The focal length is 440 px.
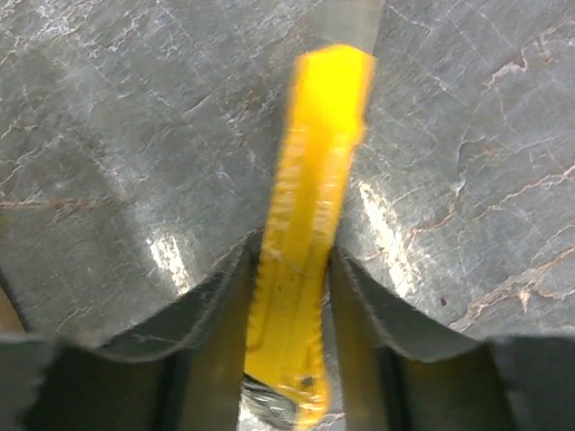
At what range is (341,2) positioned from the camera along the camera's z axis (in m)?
0.146

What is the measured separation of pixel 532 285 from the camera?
0.500ft

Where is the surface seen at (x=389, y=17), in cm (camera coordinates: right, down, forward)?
(3.5, -6.8, 14.6)

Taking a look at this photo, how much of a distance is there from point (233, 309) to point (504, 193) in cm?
10.7

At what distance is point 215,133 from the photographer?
152 millimetres

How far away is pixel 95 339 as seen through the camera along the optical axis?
160 millimetres

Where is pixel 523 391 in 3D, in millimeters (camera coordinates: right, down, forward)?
(17, 13, 32)

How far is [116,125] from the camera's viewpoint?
15.3cm

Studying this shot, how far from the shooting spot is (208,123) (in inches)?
5.96

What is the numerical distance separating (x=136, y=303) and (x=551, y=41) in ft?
0.564

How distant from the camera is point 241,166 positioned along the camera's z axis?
0.152m

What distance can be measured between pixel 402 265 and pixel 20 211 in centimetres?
13.8

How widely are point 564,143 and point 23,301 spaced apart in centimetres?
20.0

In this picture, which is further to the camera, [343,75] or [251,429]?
[251,429]

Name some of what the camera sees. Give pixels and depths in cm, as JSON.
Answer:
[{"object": "yellow utility knife", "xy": [314, 174], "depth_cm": 14.0}]

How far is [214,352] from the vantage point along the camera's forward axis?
0.069 metres
